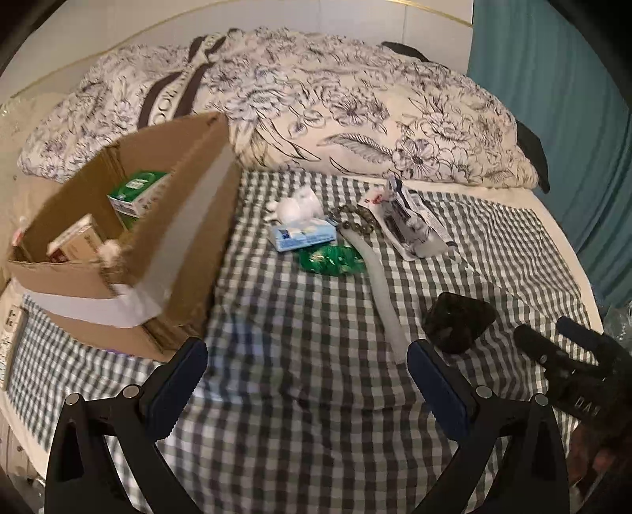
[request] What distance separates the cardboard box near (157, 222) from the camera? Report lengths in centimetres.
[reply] The depth of the cardboard box near (157, 222) is 12.9 centimetres.
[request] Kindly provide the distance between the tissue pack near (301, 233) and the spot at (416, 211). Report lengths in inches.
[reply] The distance of the tissue pack near (301, 233) from the spot at (416, 211) is about 6.1 inches.
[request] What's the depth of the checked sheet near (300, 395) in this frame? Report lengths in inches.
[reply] The checked sheet near (300, 395) sits 7.4 inches from the camera.
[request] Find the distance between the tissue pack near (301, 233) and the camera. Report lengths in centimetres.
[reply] From the lens, the tissue pack near (301, 233) is about 26.8 centimetres away.
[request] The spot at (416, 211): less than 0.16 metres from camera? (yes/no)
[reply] No
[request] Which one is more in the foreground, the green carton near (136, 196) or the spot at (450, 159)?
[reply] Of the green carton near (136, 196) and the spot at (450, 159), the lower depth value goes to the green carton near (136, 196).
